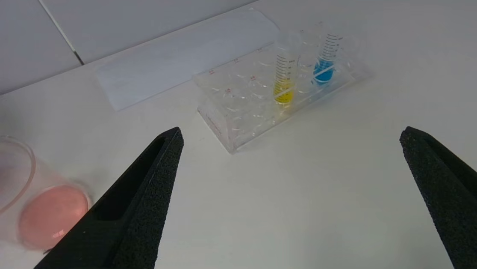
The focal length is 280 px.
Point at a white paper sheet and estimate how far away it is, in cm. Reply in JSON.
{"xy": [162, 64], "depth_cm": 43.0}
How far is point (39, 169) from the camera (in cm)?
24.5
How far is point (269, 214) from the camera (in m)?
0.330
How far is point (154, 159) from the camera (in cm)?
9.7
